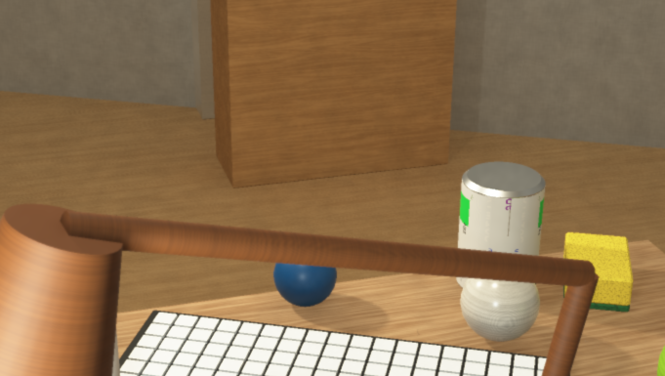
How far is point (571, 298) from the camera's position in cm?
49.3

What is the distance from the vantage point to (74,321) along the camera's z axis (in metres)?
0.361

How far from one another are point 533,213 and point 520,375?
0.549ft

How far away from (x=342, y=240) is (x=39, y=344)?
0.122 meters

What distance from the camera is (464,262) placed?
0.452 m

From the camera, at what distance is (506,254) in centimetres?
46.8

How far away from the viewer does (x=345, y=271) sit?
284.5cm

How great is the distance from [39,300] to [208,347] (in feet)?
1.883

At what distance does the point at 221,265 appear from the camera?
2868 millimetres

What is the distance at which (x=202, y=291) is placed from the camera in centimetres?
274.4

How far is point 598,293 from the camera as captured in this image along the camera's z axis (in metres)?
1.008

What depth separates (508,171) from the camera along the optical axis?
3.352ft

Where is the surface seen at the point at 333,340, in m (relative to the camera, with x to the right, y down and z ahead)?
(0.001, 0.126, 0.933)

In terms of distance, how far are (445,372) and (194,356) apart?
0.661 ft

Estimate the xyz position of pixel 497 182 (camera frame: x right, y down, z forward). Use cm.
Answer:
(14.6, -0.5, 100.0)

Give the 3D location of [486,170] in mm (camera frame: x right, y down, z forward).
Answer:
(140, -16, 1023)

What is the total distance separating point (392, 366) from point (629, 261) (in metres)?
0.271

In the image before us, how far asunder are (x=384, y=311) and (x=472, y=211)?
0.119 meters
